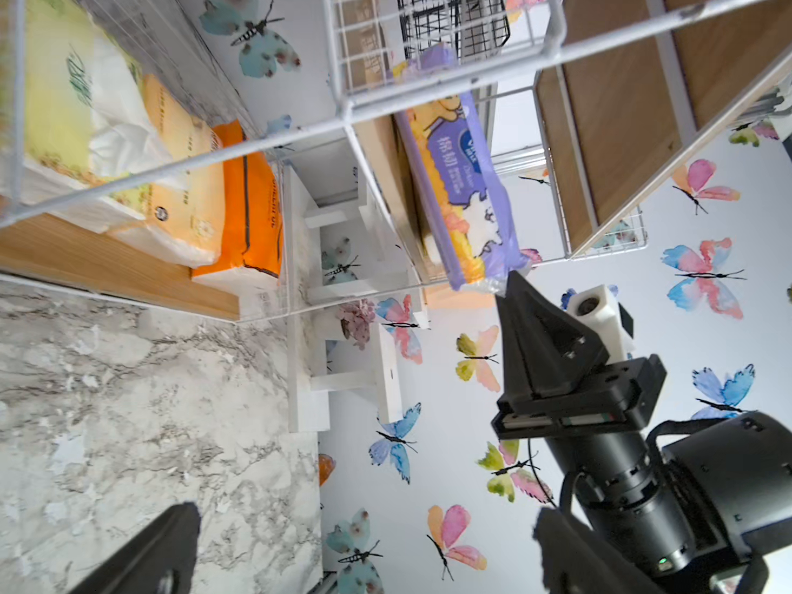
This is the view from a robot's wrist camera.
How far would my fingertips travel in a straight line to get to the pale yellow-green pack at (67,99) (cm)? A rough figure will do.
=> 27 cm
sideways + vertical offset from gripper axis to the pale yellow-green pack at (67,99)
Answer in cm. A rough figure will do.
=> left: 17 cm; up: 10 cm
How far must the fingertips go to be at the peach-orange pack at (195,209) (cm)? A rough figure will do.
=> 31 cm
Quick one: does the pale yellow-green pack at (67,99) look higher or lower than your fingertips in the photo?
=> higher
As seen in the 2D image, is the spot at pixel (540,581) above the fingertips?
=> no
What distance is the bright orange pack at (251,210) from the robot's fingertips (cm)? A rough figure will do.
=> 35 cm
